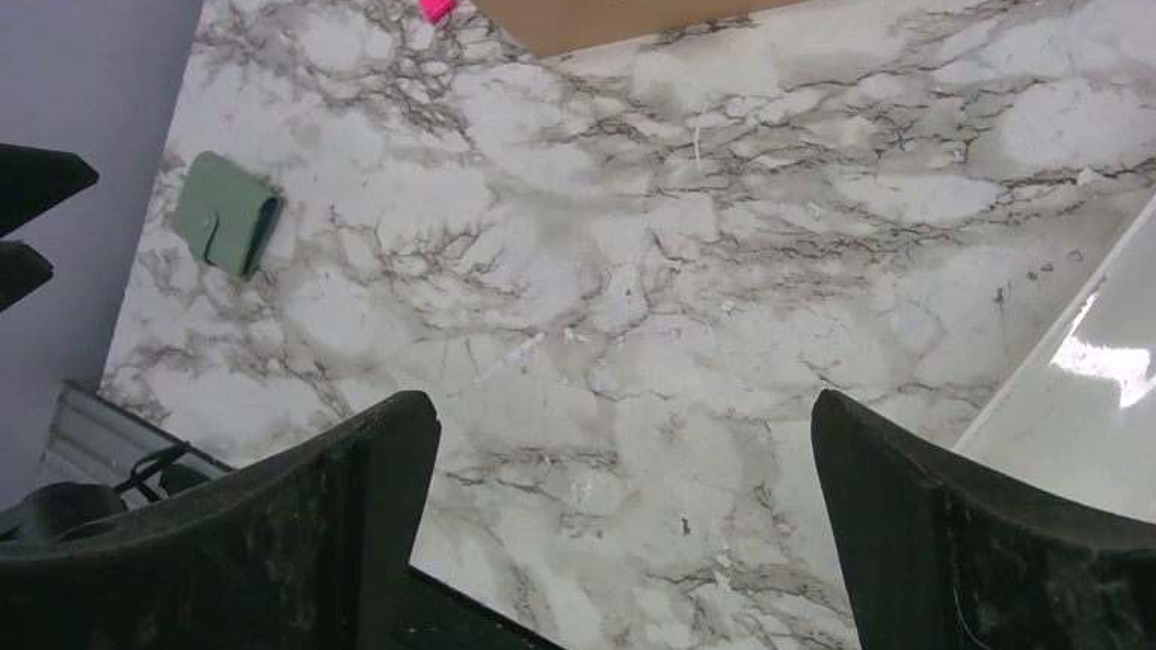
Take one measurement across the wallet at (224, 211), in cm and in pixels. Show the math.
Physical size: about 8.2 cm
Edge pixels: (204, 260), (242, 172)
Size in the image = sqrt((242 - 204)^2 + (260 - 172)^2) = 96 px
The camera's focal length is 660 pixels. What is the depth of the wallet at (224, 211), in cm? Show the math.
Depth = focal length * physical size / size in the image = 660 * 8.2 / 96 = 56.4 cm
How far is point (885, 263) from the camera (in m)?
0.328
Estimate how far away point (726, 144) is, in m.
0.371
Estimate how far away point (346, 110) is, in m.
0.506
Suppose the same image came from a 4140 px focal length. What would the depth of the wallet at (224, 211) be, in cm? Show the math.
Depth = focal length * physical size / size in the image = 4140 * 8.2 / 96 = 353.6 cm
